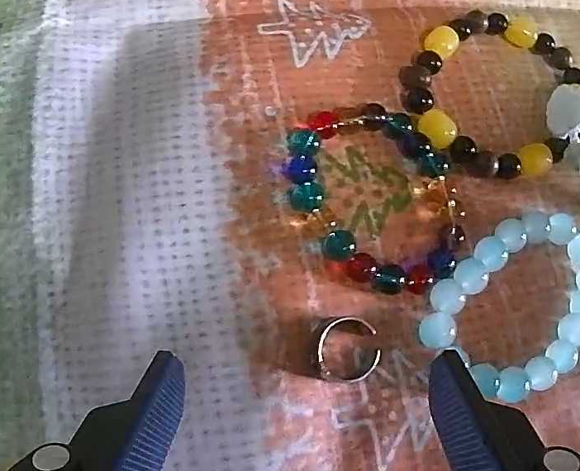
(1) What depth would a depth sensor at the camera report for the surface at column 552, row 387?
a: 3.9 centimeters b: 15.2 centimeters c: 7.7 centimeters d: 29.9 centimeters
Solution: b: 15.2 centimeters
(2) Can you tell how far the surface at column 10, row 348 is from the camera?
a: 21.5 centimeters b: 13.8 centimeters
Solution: b: 13.8 centimeters
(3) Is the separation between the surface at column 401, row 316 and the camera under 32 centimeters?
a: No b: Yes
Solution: b: Yes
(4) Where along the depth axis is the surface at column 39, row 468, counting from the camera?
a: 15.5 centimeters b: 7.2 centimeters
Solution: b: 7.2 centimeters
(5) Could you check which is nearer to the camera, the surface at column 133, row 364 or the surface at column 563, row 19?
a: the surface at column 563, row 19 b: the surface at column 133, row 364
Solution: b: the surface at column 133, row 364
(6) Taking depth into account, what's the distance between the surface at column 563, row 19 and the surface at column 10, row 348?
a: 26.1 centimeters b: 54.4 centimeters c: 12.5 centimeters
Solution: a: 26.1 centimeters
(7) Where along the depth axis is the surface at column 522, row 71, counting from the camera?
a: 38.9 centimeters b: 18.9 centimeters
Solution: b: 18.9 centimeters
